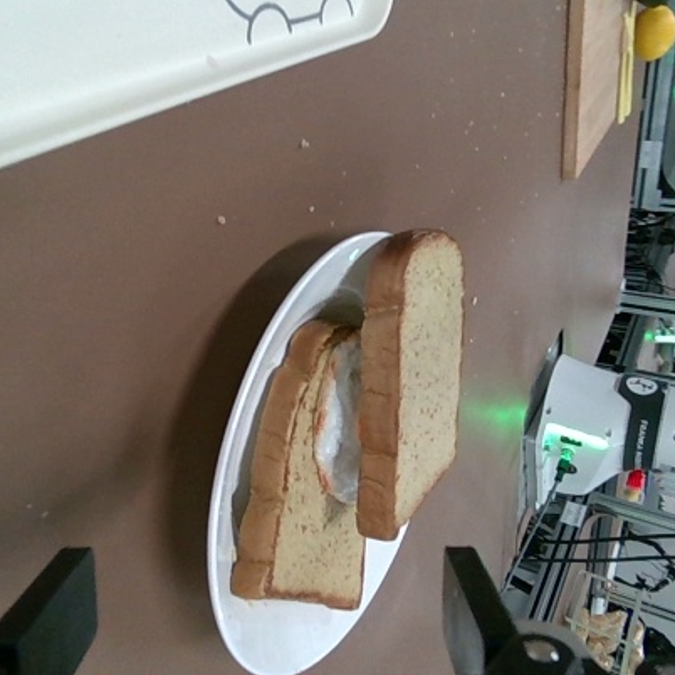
- Range to the plate located at <277, 638>?
- approximately 32.0 cm
- For the plate located at <277, 638>, give the up-or-down offset from the gripper's boresight in the wrist image.
- down: 10.9 cm
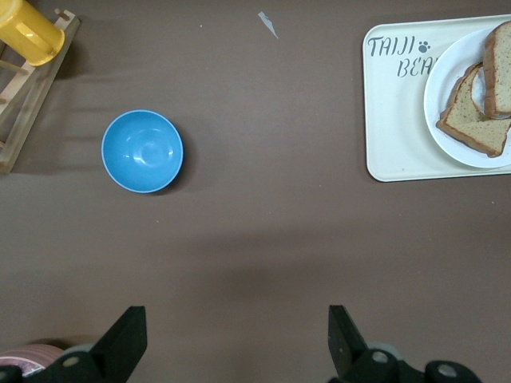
- Range to the blue bowl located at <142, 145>?
- approximately 53.6 cm
- For the blue bowl, give the up-or-down offset from the gripper's boresight in the wrist image.
- up: 11.5 cm
